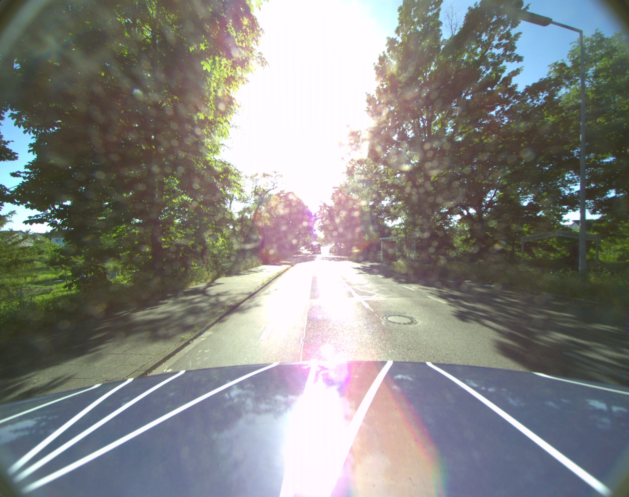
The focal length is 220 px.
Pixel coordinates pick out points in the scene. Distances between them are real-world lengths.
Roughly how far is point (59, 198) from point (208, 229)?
664cm

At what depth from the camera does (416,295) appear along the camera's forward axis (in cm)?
781

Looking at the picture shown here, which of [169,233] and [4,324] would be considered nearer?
[4,324]

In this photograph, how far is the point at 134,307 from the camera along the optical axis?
240 inches

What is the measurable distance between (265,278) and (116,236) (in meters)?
6.85

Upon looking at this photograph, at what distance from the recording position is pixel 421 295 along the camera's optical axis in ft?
25.8

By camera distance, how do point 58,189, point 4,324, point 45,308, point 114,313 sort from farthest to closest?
point 58,189 → point 114,313 → point 45,308 → point 4,324

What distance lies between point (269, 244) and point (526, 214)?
35212 mm

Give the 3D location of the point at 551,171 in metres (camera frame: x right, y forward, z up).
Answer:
(13.73, 12.87, 4.59)

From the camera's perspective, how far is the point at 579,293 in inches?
237

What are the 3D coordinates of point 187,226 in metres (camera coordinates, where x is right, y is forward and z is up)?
(-7.02, 12.09, 1.32)

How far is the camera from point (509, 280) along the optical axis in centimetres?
830

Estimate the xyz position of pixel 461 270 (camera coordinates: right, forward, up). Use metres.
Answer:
(7.50, 11.35, -1.01)

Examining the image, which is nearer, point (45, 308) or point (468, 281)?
point (45, 308)

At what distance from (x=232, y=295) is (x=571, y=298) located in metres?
10.3

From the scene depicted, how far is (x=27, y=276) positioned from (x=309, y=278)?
1200 centimetres

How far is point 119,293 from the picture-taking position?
684cm

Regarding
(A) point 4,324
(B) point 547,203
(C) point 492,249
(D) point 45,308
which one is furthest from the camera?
(C) point 492,249

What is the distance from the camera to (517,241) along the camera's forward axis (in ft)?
66.4

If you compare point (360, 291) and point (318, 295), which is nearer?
point (318, 295)

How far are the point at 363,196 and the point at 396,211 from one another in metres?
14.8

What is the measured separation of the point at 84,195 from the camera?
699cm

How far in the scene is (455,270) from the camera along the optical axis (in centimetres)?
1148
